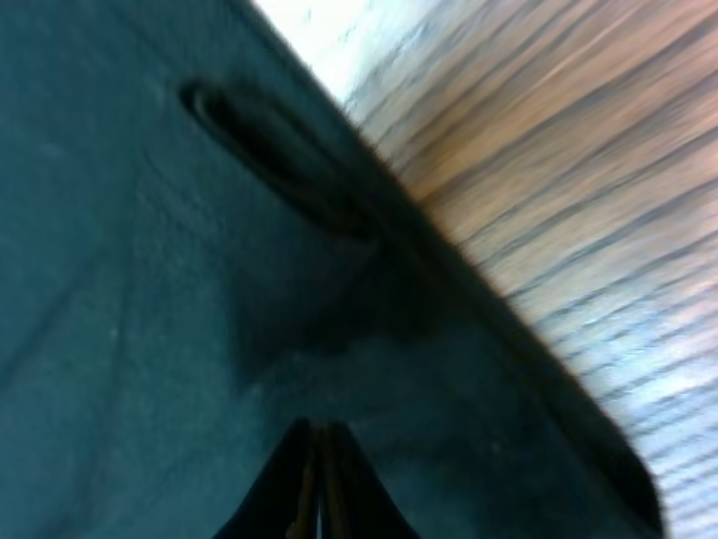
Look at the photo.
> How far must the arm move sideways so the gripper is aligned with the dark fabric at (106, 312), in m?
About 0.056 m to the left, I think.
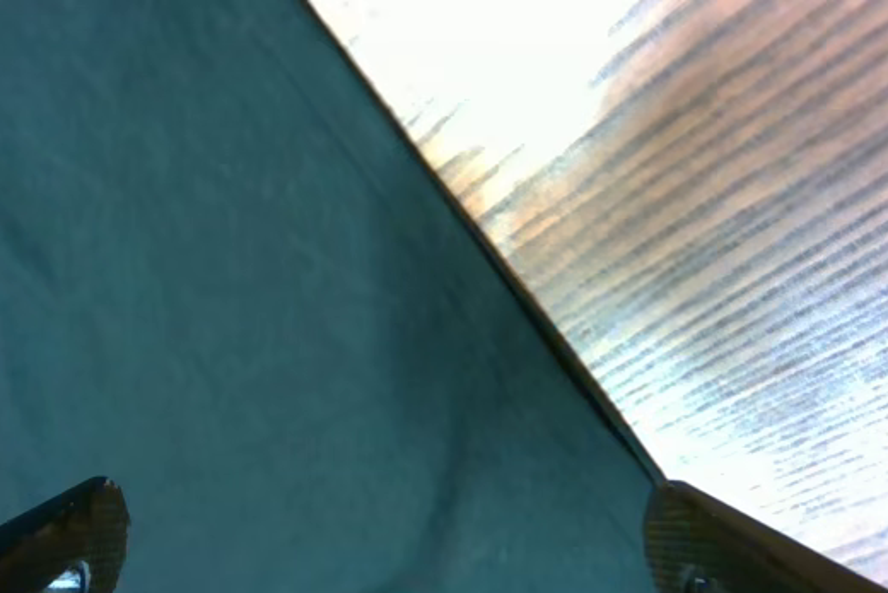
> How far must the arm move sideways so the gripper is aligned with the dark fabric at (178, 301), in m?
About 0.080 m to the left, I think.
